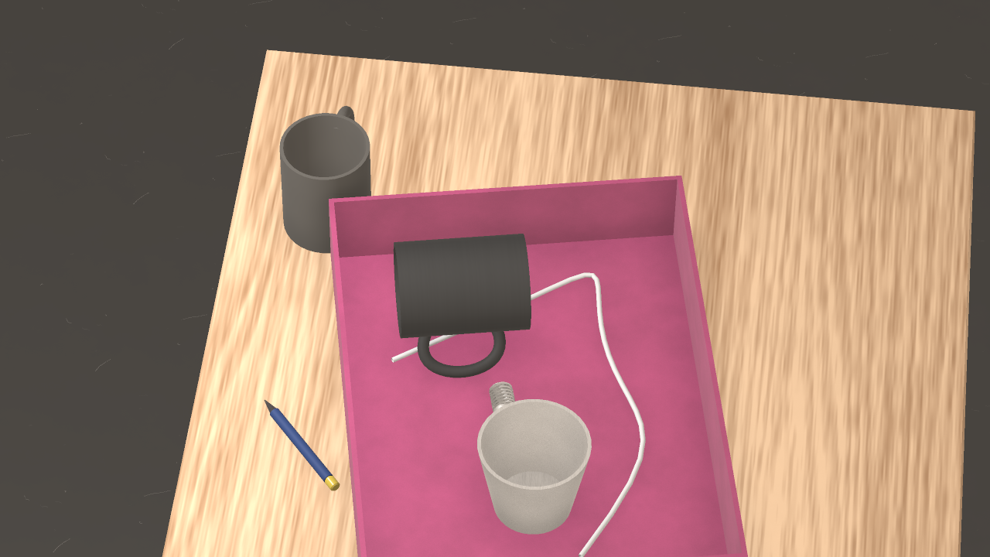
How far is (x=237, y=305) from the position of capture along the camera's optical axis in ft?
10.235

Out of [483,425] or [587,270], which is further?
[587,270]

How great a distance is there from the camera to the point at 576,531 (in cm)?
296.7

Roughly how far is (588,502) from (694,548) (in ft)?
0.317

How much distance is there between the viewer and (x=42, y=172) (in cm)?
402.0

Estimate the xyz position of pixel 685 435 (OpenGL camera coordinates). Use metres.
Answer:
(0.157, -0.130, -3.031)

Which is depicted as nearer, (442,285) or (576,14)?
(442,285)

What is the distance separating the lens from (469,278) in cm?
301.9

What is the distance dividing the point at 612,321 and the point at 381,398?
21.1 centimetres

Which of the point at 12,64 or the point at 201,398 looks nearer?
the point at 201,398

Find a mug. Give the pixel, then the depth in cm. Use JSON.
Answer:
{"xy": [462, 293], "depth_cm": 301.9}

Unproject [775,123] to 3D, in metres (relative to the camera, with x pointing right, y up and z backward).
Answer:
(0.249, 0.138, -3.261)

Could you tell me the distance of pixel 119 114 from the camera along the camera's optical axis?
4.077 m

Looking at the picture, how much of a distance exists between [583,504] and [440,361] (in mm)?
189

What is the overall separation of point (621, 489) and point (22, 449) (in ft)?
3.204

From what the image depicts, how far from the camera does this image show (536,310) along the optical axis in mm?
3116

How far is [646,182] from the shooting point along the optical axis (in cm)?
311.6

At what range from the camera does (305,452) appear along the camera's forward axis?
3.009m
